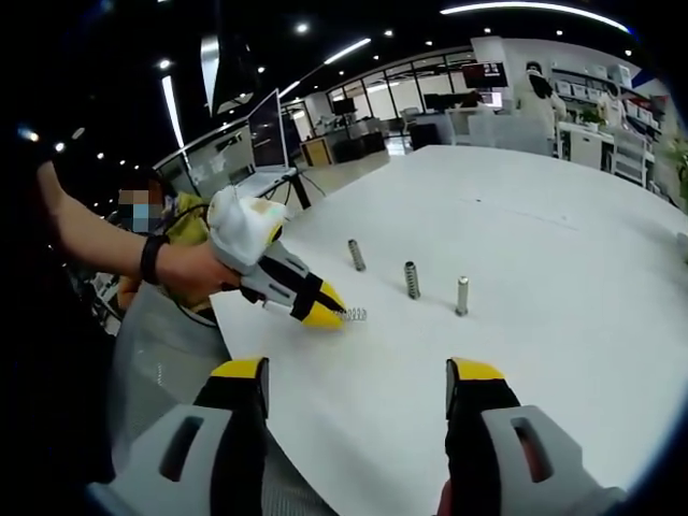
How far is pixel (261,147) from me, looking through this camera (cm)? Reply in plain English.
It's 66.0 cm away.
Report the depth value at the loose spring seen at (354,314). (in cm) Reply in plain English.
That's 31.6 cm.
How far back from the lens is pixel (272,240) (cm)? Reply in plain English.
About 22.5 cm from the camera.
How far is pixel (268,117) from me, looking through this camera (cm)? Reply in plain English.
Maybe 54.0 cm.
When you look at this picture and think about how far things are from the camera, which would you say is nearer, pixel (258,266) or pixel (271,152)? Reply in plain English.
Pixel (258,266) is in front.
